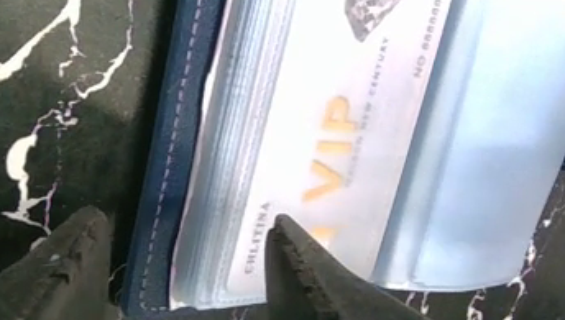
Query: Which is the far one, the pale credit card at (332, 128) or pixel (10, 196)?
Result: The pale credit card at (332, 128), by depth.
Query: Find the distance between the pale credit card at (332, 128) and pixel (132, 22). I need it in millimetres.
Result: Around 55 millimetres, point to point.
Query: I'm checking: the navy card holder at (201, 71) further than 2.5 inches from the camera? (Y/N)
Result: Y.
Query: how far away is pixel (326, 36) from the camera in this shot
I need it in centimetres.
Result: 16.2 centimetres from the camera.
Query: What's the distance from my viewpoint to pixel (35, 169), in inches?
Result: Roughly 5.6 inches.
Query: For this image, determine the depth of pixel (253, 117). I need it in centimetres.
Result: Roughly 15.7 centimetres from the viewpoint.
